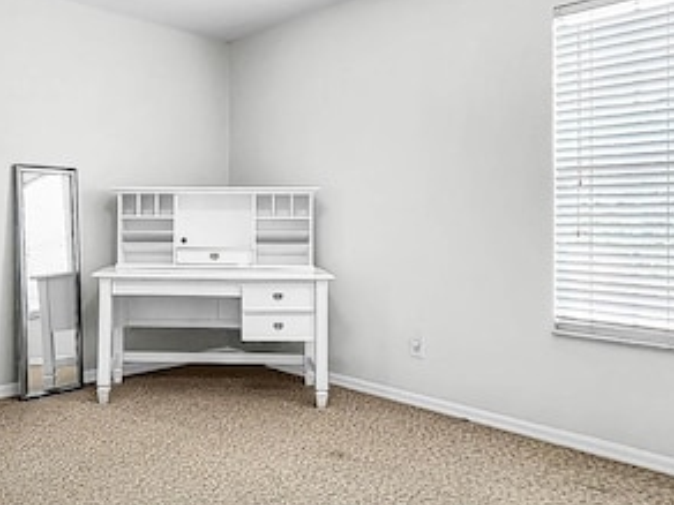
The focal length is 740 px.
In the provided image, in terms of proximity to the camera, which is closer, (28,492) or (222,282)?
(28,492)

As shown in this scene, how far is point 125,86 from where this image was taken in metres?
4.76

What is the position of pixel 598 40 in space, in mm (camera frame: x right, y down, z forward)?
(1172, -983, 3586)

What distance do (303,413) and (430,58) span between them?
6.85ft

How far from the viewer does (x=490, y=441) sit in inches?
148

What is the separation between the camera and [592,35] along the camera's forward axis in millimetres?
3615

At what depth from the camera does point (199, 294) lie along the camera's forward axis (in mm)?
4216

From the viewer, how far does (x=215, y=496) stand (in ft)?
9.45

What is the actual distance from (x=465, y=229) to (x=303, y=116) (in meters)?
1.44

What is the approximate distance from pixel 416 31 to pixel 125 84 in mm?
1935

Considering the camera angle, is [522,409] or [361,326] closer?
[522,409]

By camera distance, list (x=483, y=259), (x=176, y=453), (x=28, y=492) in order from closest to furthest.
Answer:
(x=28, y=492), (x=176, y=453), (x=483, y=259)

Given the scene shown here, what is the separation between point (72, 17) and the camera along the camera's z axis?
4403 mm

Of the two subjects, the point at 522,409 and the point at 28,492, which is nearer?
the point at 28,492

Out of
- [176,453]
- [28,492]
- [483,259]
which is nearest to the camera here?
[28,492]

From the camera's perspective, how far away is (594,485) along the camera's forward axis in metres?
3.24

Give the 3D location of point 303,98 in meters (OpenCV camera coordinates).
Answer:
(-0.24, -1.04, 4.91)

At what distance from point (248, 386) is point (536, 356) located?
181 centimetres

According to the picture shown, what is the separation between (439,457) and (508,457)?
0.31 meters

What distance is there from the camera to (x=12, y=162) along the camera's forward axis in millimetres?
4140

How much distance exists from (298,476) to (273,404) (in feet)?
3.81

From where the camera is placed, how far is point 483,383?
406 centimetres

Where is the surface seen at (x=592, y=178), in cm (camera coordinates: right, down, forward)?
(115, -35, 366)
